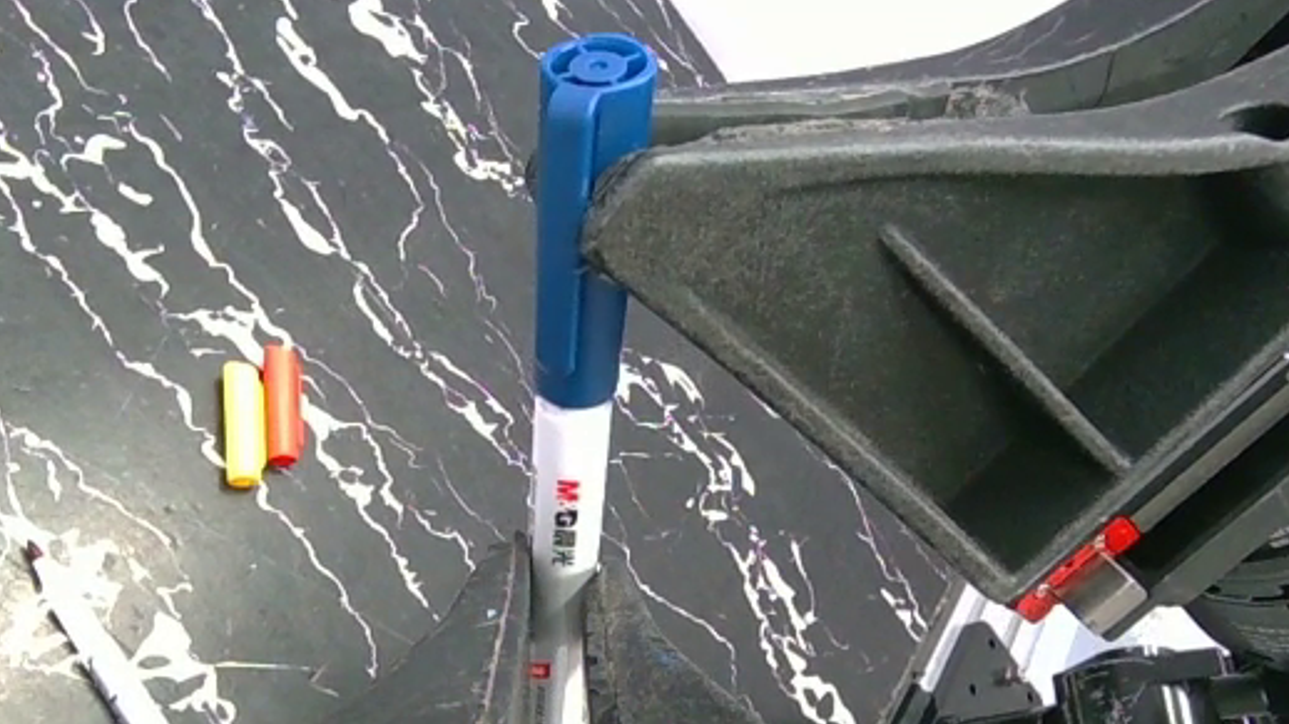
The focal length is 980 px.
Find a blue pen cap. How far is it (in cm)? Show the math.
Position in the image: (595, 108)
Opposite edges: (579, 407), (600, 35)
Size in pixels = √((600 − 579)² + (407 − 35)²) = 373 px
True size ≈ 4.2 cm
Distance = focal length × true size / size in pixels = 980 × 4.2 / 373 = 11.0 cm
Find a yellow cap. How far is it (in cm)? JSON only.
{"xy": [242, 381], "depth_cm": 33.4}
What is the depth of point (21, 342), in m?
0.303
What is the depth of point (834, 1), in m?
0.601
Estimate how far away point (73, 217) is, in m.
0.328
